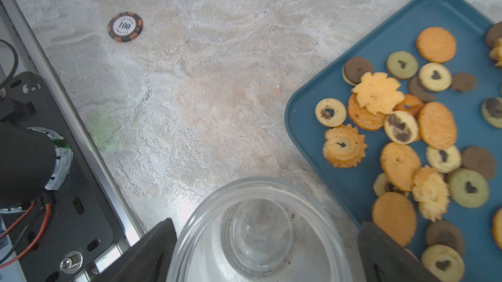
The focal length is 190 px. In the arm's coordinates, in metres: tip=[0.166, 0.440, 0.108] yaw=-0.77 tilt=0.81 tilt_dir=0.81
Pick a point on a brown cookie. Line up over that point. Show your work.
Brown cookie: at (479, 161)
Spot straight below the gripper: (267, 214)
Error right in the picture ≈ 0.211 m
Error up in the picture ≈ 0.048 m
Picture right, in the arm's axes = (cos(yaw), sin(yaw)) = (cos(-0.77), sin(-0.77)) = (0.718, -0.696)
Picture up, in the arm's axes = (-sin(yaw), cos(yaw)) = (0.696, 0.718)
Move = error right × picture right + error up × picture up = 0.211 × (0.718, -0.696) + 0.048 × (0.696, 0.718) = (0.185, -0.112) m
New position = tip + move = (0.166, 0.440) + (0.185, -0.112) = (0.351, 0.328) m
Distance to move = √(0.185² + (-0.112)²) = 0.216 m
Lined up before the move (within 0.02 m)? 0.216 ≥ 0.02, so no
